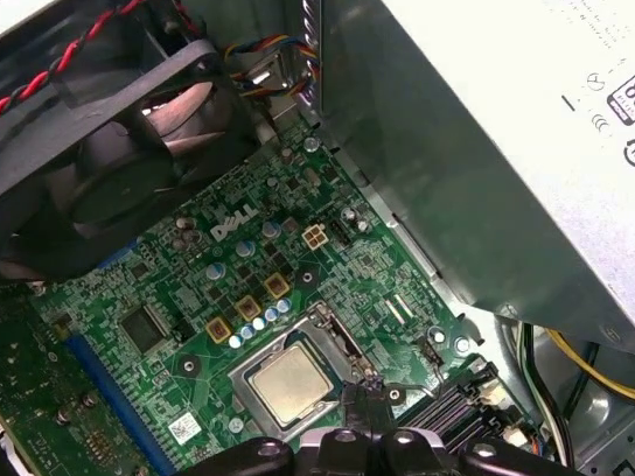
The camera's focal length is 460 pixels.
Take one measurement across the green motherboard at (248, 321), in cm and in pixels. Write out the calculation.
Physical size ~ 18.0 cm
Opposite edges: (22, 447), (396, 239)
Size in the image = sqrt((396 - 22)**2 + (447 - 239)**2) = 428 px
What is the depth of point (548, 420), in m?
0.234
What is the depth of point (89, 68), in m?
0.105
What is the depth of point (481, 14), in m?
0.110
